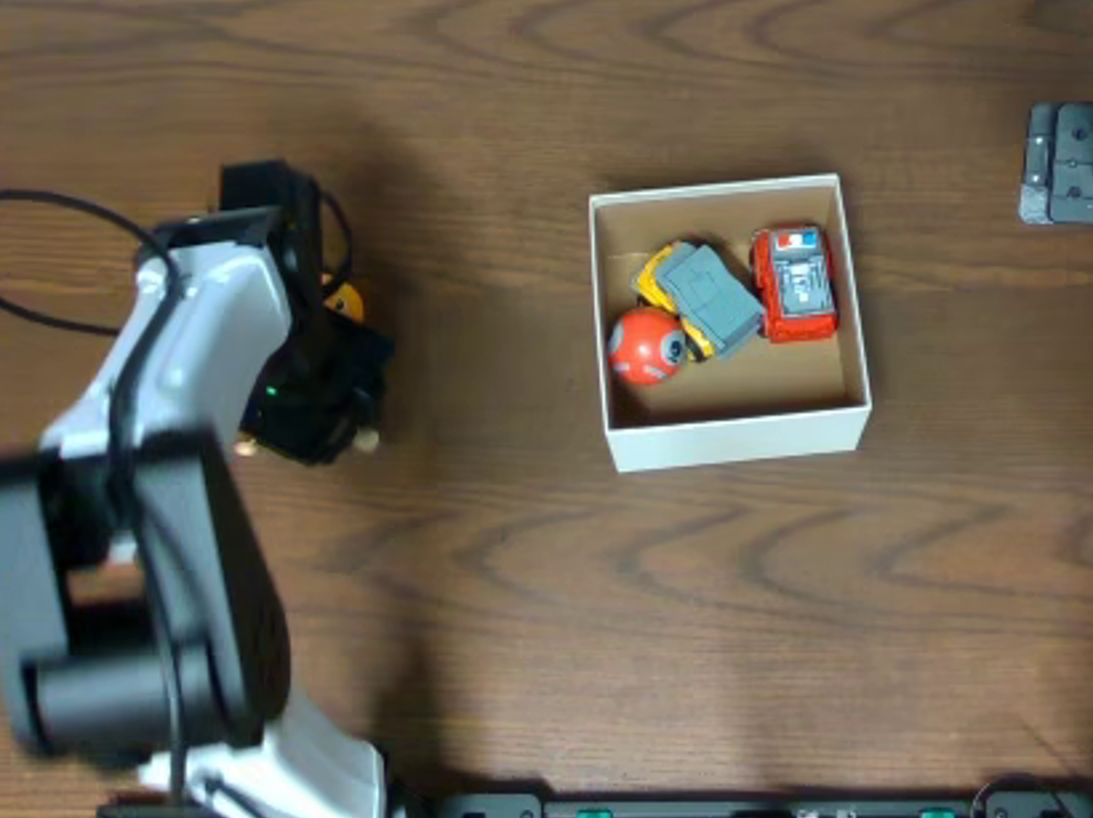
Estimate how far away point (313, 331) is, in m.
0.72
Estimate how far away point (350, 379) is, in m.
0.80
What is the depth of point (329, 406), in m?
0.79
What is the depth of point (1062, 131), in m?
0.67
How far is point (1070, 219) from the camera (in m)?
0.68
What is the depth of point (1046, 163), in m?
0.69
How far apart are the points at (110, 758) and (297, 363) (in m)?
0.28
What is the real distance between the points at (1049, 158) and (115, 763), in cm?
55.6
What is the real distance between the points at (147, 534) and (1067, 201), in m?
0.49
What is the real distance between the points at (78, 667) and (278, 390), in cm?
31.4
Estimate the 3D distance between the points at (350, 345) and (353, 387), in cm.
3.5
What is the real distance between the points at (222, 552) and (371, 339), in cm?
37.3
